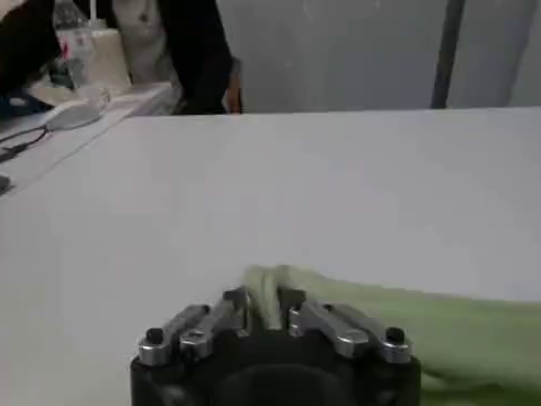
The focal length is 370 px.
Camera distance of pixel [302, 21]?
It's 169.7 cm away.
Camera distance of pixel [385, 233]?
It's 31.9 cm away.
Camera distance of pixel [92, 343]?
It's 22.9 cm away.
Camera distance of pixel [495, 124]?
It's 52.1 cm away.
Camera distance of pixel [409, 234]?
It's 31.6 cm away.
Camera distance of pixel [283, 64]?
It's 179.7 cm away.
